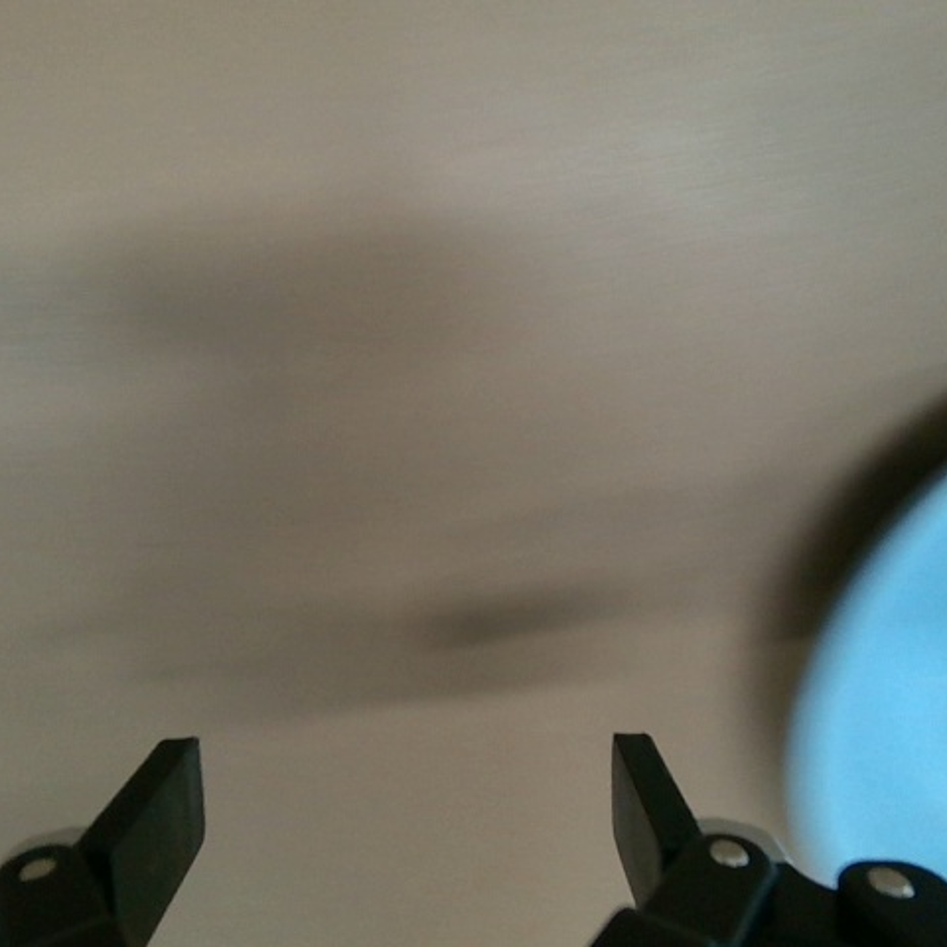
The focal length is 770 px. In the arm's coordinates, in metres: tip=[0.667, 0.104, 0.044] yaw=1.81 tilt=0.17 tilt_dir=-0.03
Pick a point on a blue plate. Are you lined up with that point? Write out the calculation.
Blue plate: at (936, 713)
Spot straight below the gripper: (423, 644)
Gap right in the image ≈ 0.140 m
Gap up in the image ≈ -0.018 m
Image right, in the arm's axes = (cos(yaw), sin(yaw)) = (cos(1.81), sin(1.81)) = (-0.237, 0.972)
Image up, in the arm's axes = (-sin(yaw), cos(yaw)) = (-0.972, -0.237)
Move = gap right × image right + gap up × image up = 0.140 × (-0.237, 0.972) + (-0.018) × (-0.972, -0.237) = (-0.016, 0.140) m
Target = tip + move = (0.667, 0.104) + (-0.016, 0.140) = (0.651, 0.244) m
Length of the move = √((-0.016)² + 0.140²) = 0.141 m
Lined up (within 0.02 m)? 0.141 ≥ 0.02, so no
